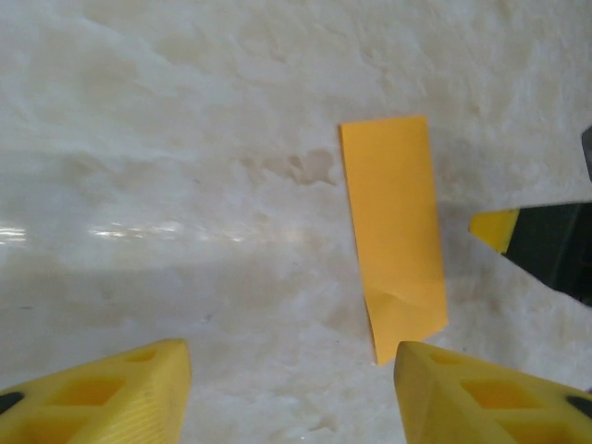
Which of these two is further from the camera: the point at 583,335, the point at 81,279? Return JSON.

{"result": "point at 583,335"}

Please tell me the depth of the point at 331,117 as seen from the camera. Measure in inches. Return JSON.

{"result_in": 11}

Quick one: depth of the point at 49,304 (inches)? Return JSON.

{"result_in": 7}

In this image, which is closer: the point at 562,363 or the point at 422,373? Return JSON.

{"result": "point at 422,373"}

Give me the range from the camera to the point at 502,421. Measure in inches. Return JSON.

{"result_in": 2}

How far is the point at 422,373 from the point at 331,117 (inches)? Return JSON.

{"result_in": 9}

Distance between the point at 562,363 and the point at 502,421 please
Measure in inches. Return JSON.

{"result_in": 23}

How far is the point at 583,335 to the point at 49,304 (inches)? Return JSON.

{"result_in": 26}

